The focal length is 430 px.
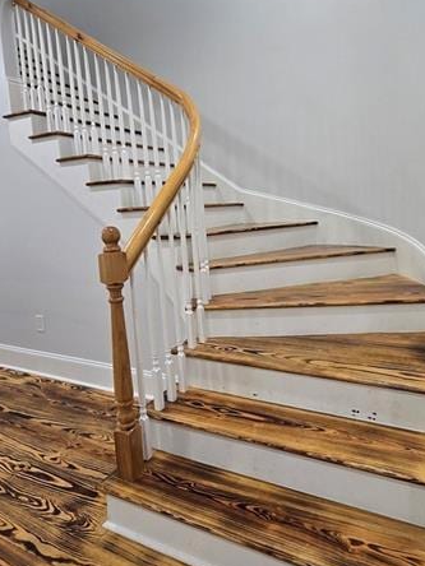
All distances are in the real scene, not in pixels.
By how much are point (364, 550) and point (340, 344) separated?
2.62ft

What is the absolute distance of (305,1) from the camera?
261 centimetres

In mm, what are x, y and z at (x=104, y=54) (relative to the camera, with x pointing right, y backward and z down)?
(-650, -2540, -1405)

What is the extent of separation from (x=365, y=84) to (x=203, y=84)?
1.27 m

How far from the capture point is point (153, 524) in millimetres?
1558

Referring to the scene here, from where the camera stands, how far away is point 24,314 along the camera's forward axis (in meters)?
3.20

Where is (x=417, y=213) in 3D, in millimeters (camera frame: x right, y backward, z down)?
(1220, -2397, -418)

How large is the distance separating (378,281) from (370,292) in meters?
0.29

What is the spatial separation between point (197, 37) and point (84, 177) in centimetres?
150

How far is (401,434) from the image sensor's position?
4.89 ft

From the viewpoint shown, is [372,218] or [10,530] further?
[372,218]

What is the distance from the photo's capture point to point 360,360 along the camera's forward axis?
170cm

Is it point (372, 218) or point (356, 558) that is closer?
point (356, 558)

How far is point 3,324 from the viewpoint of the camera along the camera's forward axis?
3.38 m

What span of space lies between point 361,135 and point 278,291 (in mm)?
1174

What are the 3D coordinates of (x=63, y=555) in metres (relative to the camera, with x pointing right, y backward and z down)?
(-0.50, -1.60, 0.92)

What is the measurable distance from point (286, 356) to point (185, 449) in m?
0.54

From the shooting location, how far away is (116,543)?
1618 mm

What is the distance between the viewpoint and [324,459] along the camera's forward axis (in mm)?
1418

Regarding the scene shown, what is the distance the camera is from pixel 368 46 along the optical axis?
2.43m

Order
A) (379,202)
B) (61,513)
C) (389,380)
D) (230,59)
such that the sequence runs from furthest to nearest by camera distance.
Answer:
(230,59) > (379,202) > (61,513) > (389,380)

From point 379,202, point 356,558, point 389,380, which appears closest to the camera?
point 356,558
